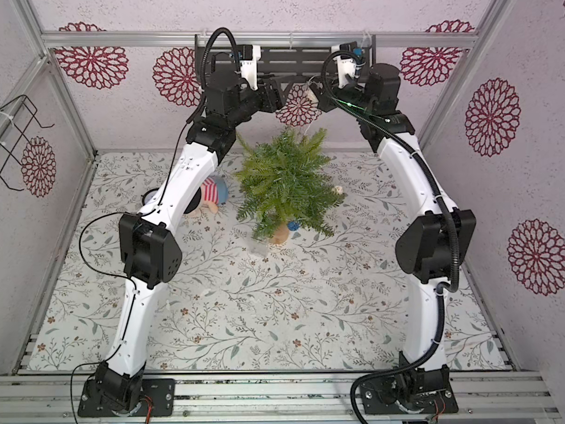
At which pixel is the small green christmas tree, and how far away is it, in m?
(285, 181), 0.764 m
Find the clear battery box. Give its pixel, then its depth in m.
(253, 246), 0.962 m
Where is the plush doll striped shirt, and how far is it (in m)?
(214, 190), 1.047 m
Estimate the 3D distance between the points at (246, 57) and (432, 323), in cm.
61.6
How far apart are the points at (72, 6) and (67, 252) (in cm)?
66.4
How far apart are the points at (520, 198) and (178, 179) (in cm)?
82.0
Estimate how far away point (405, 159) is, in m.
0.630
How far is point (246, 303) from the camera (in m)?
0.893
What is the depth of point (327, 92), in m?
0.762
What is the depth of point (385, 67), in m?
0.691
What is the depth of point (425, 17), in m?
0.922
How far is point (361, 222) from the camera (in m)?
1.054
